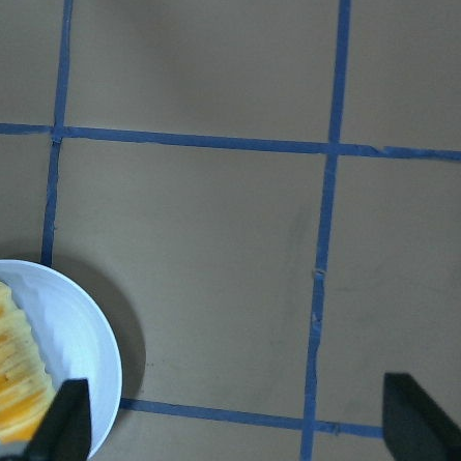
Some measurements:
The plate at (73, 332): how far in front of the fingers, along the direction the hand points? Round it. I'd say 0.27 metres.
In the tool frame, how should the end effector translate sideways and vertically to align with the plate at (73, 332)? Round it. It's 0.12 metres left and 0.08 metres down.
